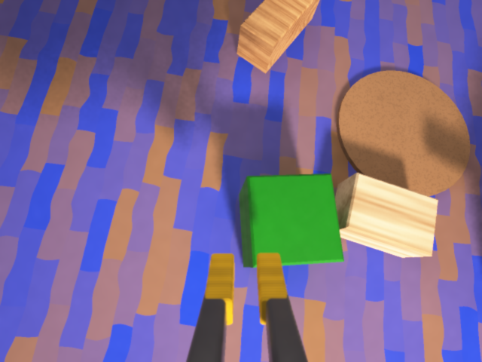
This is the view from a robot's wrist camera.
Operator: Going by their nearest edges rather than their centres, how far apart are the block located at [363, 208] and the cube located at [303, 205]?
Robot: Around 0.4 inches.
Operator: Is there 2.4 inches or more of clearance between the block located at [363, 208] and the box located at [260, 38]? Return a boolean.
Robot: True
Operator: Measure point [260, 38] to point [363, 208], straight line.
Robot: Around 4.5 inches.
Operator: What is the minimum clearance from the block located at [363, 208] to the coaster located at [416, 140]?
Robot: Around 0.2 inches.
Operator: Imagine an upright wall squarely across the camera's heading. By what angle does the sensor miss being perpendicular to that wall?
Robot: Around 17°.
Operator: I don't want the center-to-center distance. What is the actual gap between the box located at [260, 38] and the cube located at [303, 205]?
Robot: Around 3.3 inches.
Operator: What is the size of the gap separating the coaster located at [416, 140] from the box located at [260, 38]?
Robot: Around 2.0 inches.
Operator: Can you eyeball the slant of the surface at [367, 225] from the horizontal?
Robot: Around 0°.
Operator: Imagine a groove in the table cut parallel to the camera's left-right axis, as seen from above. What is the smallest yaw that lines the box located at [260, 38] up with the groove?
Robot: Around 54°.
